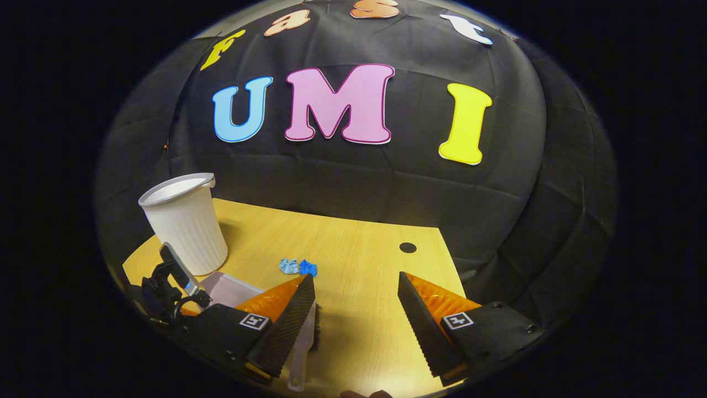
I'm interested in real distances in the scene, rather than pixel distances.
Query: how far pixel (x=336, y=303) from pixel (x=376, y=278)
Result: About 121mm, straight-line.
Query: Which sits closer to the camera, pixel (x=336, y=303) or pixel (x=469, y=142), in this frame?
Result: Should be pixel (x=336, y=303).
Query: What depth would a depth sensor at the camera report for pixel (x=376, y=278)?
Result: About 387mm.
